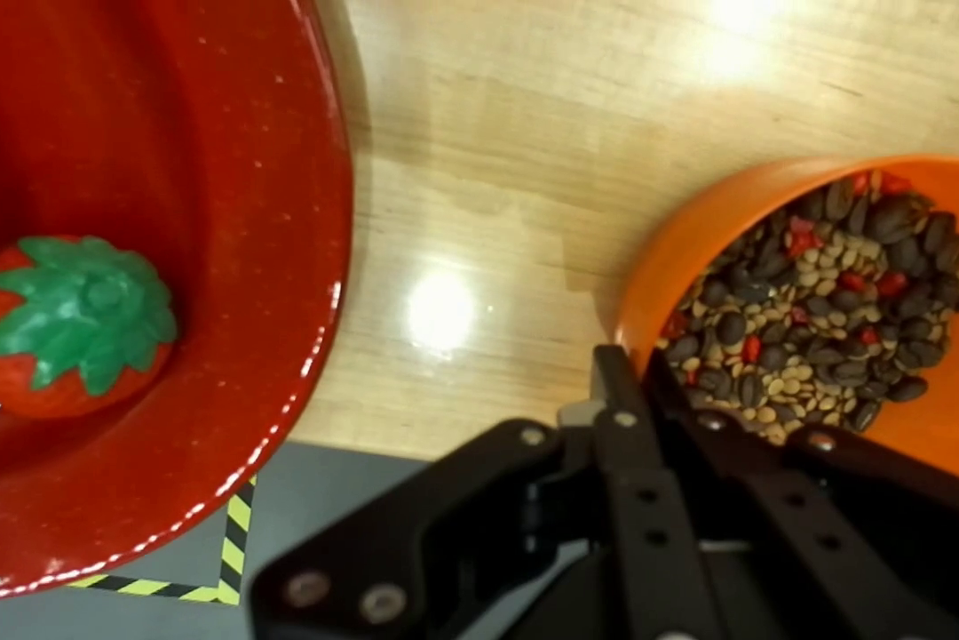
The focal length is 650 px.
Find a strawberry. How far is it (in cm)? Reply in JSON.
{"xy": [62, 332], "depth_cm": 14.7}
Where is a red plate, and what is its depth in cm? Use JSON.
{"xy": [145, 125], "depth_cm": 16.2}
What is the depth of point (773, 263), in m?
0.19
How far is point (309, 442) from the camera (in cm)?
22.1
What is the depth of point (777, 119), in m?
0.18
